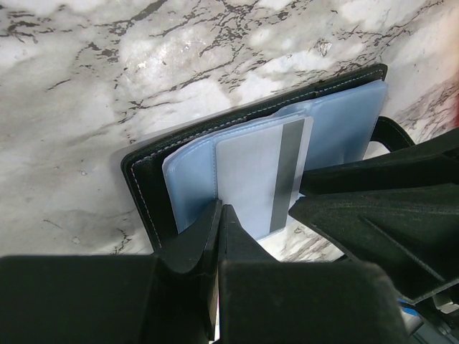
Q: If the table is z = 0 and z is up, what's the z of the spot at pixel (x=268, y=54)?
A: 0.0 centimeters
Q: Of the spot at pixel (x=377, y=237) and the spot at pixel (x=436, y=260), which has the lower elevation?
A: the spot at pixel (x=377, y=237)
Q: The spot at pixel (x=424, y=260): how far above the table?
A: 8.3 centimeters
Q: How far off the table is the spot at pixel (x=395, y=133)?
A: 1.9 centimeters
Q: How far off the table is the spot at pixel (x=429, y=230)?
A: 7.7 centimeters
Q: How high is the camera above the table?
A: 9.7 centimeters
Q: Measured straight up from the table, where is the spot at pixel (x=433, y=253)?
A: 8.3 centimeters
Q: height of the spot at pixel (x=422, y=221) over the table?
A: 7.3 centimeters
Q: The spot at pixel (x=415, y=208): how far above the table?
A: 6.8 centimeters
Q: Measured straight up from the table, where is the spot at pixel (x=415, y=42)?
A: 0.0 centimeters
